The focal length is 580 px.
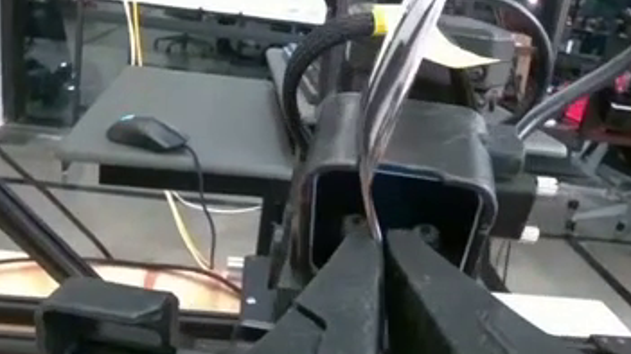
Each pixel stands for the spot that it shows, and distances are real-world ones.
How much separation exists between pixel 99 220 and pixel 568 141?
1911 millimetres

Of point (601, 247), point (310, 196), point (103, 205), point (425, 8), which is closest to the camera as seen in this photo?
point (425, 8)

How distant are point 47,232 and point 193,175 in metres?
0.364

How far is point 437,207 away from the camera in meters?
0.154

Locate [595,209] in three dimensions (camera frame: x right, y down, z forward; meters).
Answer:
(1.545, 0.177, 3.186)

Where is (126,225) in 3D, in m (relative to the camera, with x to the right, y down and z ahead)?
(-0.781, 0.199, 2.451)

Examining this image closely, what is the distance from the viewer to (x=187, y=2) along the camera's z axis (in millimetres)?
2831

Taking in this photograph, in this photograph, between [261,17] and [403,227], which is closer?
[403,227]

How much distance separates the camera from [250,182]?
0.864 metres

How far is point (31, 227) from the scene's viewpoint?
0.468 m

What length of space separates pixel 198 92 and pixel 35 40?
2498mm

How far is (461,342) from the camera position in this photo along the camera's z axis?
0.066 metres

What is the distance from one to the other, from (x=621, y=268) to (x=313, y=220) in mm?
3098

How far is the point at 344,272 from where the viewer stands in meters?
0.086

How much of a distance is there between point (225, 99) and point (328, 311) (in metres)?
1.125

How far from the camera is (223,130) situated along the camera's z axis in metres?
0.986

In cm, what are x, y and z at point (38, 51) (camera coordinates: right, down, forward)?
(-154.4, -70.4, 326.3)

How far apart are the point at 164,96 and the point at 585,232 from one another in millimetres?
2738

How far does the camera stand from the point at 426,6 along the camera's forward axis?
0.112 meters

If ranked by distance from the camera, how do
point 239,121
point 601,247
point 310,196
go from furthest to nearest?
point 601,247, point 239,121, point 310,196

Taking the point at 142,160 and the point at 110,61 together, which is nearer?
the point at 142,160

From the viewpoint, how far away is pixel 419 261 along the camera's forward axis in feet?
0.299
